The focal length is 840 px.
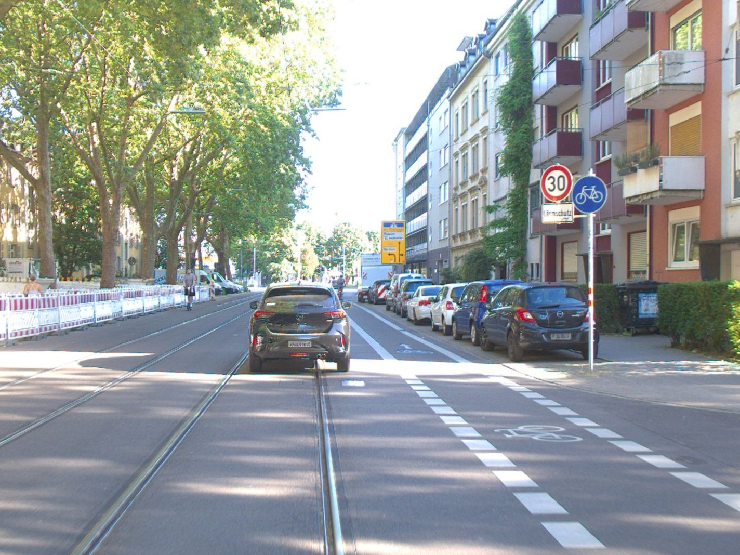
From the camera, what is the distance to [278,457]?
7.12m

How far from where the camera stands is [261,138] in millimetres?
56186

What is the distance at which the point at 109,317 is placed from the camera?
29.2 metres

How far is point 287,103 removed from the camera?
5644 centimetres

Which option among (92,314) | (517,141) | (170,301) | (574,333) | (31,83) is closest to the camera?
(574,333)

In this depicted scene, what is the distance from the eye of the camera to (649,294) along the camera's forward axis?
2213cm

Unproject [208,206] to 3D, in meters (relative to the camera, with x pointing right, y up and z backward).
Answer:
(-14.58, 6.13, -75.21)

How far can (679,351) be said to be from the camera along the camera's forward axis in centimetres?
1726

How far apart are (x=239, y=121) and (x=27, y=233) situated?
873 inches

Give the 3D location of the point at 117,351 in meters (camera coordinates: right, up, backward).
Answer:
(-5.19, -1.44, -17.04)

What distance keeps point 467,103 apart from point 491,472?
173ft

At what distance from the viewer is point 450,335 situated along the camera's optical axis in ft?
78.7

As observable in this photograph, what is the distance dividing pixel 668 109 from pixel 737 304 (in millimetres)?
11574

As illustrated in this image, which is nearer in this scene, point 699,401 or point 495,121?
point 699,401

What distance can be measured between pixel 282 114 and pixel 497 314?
40904mm

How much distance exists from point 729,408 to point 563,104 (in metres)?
28.9

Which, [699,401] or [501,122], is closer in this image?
[699,401]

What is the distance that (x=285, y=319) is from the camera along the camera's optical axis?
13.2 metres

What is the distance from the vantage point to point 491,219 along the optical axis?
1971 inches

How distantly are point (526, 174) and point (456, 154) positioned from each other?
67.9ft

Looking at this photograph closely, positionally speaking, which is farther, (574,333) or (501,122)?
(501,122)

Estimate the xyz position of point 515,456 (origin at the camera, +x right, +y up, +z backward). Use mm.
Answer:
(1271, -1493, -7407)

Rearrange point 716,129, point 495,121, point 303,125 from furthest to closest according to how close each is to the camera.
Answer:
point 303,125
point 495,121
point 716,129
